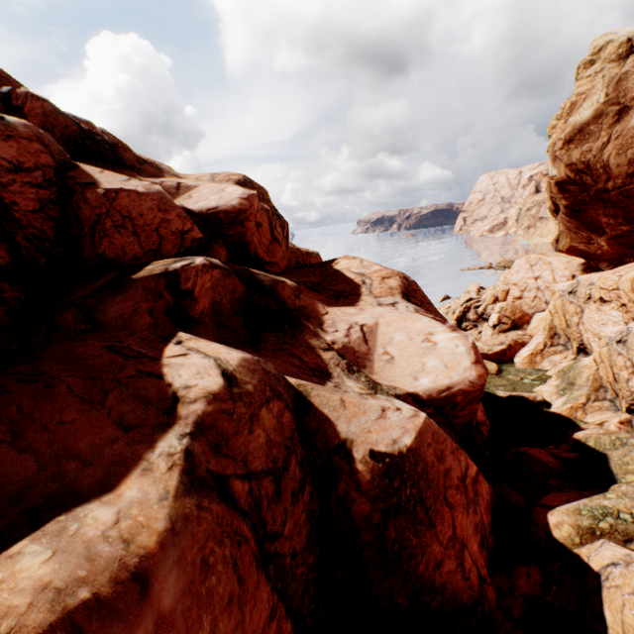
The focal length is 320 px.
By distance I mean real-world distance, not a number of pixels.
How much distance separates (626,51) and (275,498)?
8695cm

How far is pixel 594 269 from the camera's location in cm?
3275

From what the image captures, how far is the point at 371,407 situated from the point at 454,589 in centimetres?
548

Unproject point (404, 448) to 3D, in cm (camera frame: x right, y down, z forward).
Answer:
(257, 385, 930)

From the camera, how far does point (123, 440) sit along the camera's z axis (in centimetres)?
628

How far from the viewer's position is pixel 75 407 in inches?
265

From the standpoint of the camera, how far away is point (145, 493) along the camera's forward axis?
5.32 metres

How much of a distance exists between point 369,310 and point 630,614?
44.5 ft

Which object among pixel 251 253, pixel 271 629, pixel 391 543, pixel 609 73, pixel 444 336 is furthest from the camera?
pixel 609 73

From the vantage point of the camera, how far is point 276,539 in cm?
722

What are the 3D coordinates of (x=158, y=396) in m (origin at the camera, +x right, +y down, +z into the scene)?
(-3.72, 1.88, 7.46)

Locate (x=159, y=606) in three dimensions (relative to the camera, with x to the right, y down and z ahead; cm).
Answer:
(-196, 362, 396)

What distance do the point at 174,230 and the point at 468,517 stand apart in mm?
16959

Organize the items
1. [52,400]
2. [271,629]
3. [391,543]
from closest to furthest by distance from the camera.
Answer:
[271,629] < [52,400] < [391,543]

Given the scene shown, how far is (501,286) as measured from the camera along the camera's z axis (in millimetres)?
43344

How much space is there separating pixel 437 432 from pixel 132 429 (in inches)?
349

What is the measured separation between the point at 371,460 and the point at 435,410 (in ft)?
16.8

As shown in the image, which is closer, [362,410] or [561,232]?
[362,410]

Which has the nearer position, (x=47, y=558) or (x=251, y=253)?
(x=47, y=558)

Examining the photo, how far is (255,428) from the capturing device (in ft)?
26.8

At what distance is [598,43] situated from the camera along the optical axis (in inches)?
2266

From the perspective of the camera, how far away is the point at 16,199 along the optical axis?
1248 cm

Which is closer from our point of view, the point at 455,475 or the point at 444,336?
the point at 455,475
